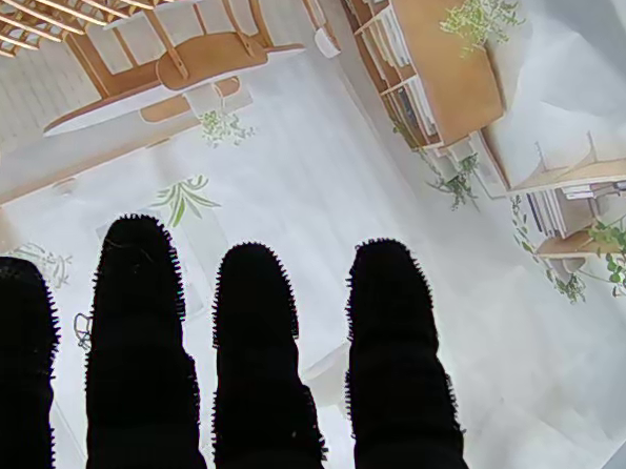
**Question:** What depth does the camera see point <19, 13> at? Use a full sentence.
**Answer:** The camera sees point <19, 13> at a depth of 338 millimeters.

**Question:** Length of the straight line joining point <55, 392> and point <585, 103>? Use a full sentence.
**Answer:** Measured point to point, point <55, 392> and point <585, 103> are 1105 millimeters apart.

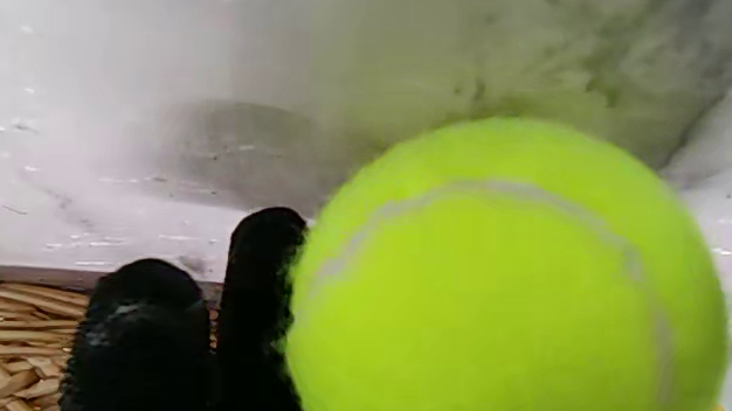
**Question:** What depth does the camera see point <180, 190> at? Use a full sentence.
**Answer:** The camera sees point <180, 190> at a depth of 130 millimeters.

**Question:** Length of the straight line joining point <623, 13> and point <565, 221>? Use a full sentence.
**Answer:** Measured point to point, point <623, 13> and point <565, 221> are 27 millimeters apart.

